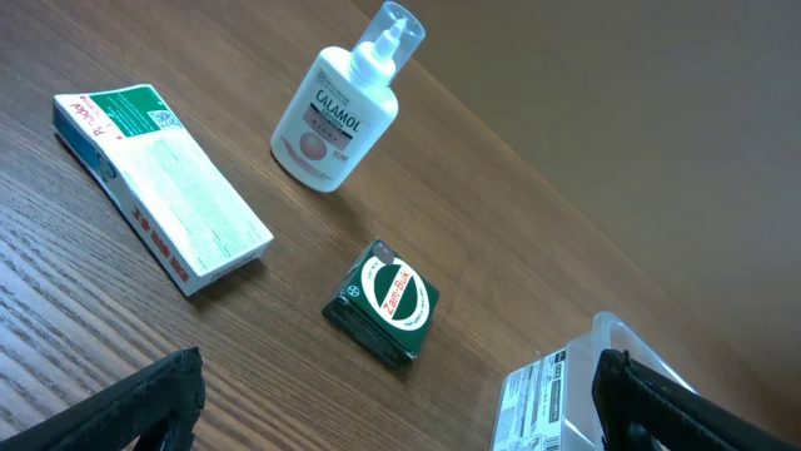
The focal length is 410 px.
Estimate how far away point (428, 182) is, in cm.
42.0
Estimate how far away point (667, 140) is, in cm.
54.8
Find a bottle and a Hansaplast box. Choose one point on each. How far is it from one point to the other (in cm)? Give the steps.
Bottle: pixel (341, 113), depth ≈ 26.1 cm
Hansaplast box: pixel (382, 305), depth ≈ 25.3 cm
Offset across the image ≈ 12.4 cm
Depth offset = 26.1 − 25.3 = 0.8 cm
Distance = √(offset across the image² + depth offset²) = √(12.4² + 0.8²) = 12.4 cm
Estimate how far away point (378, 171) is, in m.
0.379
